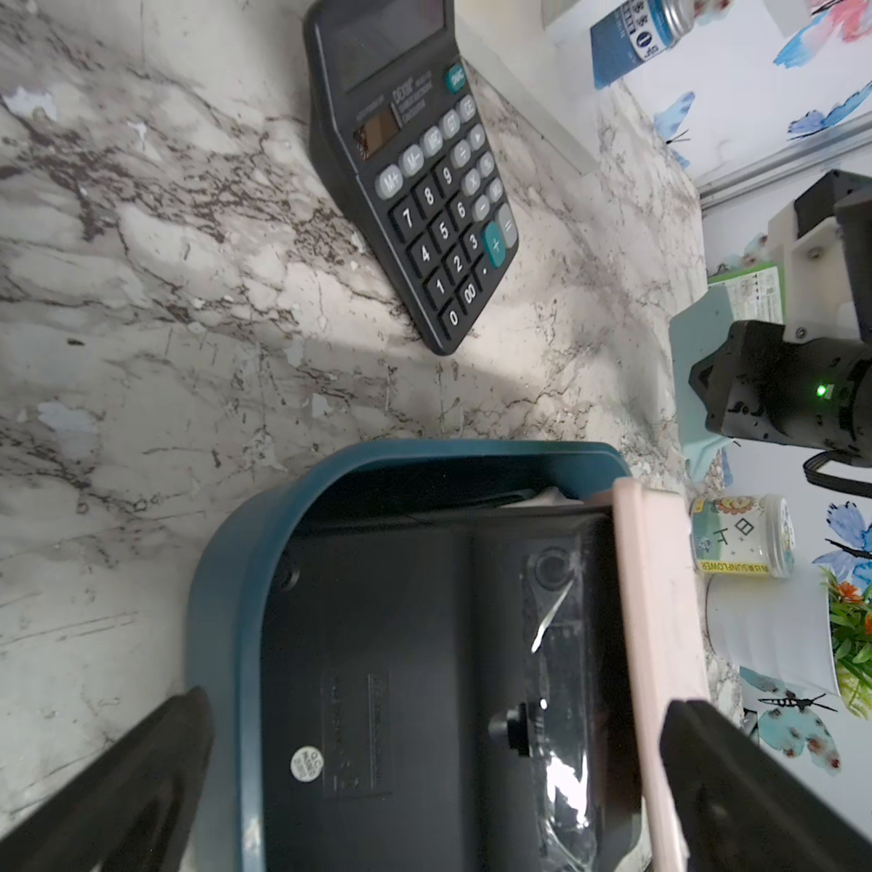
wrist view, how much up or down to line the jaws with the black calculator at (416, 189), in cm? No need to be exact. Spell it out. Eight centimetres up
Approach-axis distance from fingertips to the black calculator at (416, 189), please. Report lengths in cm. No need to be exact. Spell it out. Nineteen centimetres
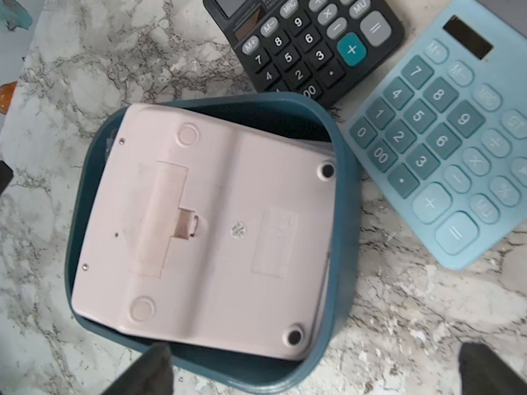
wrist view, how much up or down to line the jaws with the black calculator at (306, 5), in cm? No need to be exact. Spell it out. Seven centimetres up
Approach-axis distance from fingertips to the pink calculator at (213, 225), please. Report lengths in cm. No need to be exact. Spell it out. Ten centimetres
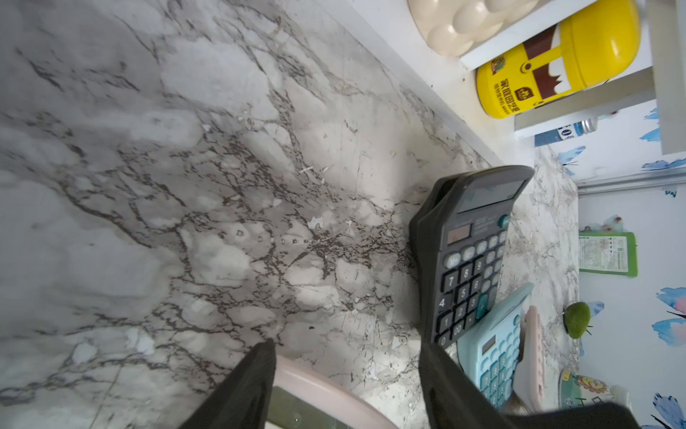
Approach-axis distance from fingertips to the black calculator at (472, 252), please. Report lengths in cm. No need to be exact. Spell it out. Ten centimetres
